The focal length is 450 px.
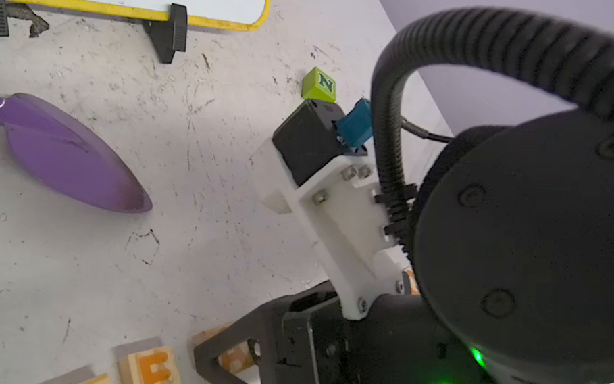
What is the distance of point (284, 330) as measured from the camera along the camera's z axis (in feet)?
0.625

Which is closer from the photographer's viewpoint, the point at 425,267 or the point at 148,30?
the point at 425,267

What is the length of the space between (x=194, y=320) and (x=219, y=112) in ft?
0.585

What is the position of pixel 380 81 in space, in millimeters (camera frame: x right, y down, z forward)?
(16, -24, 120)

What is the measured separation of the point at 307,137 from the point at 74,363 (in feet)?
0.515

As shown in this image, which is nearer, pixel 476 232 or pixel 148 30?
pixel 476 232

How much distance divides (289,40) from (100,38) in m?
0.242

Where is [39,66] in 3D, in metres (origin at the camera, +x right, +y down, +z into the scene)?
(-0.175, -0.079, 0.278)

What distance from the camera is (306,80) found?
0.500 metres

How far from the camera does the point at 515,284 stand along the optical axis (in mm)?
109

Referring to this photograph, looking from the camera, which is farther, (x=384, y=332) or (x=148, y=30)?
(x=148, y=30)

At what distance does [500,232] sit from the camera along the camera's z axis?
115mm

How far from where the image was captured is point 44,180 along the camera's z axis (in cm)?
21.4

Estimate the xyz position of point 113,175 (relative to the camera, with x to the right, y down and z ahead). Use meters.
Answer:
(-0.117, -0.010, 0.260)

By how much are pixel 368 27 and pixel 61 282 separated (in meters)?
0.585

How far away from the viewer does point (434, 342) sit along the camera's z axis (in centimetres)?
18.5

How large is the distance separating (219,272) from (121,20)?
0.205 metres

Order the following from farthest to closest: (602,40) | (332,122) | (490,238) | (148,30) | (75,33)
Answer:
(148,30)
(75,33)
(332,122)
(490,238)
(602,40)

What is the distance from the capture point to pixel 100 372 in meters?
0.216

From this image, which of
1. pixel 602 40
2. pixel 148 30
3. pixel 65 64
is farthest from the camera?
pixel 148 30

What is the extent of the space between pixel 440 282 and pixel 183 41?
300 millimetres

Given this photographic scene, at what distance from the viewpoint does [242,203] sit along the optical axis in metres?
0.356

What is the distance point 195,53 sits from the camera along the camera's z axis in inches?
15.80
